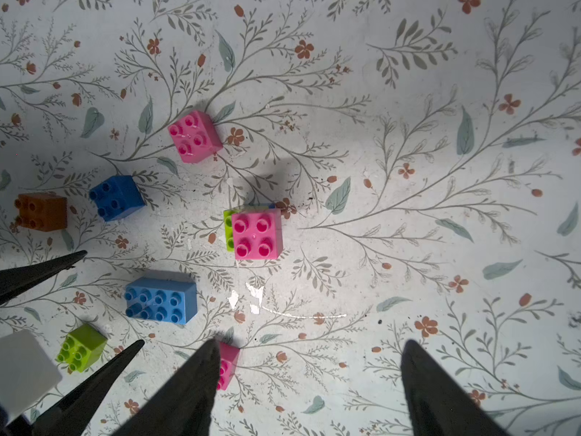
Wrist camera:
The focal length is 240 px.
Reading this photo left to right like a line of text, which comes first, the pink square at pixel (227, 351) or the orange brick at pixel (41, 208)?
the orange brick
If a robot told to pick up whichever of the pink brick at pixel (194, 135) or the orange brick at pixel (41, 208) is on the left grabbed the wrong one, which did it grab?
the pink brick
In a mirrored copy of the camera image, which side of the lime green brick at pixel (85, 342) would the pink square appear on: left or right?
left
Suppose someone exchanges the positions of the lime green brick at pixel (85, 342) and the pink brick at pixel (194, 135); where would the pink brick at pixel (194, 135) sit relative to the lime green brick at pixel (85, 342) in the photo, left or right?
left
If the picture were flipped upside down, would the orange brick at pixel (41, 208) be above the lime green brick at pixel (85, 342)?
no
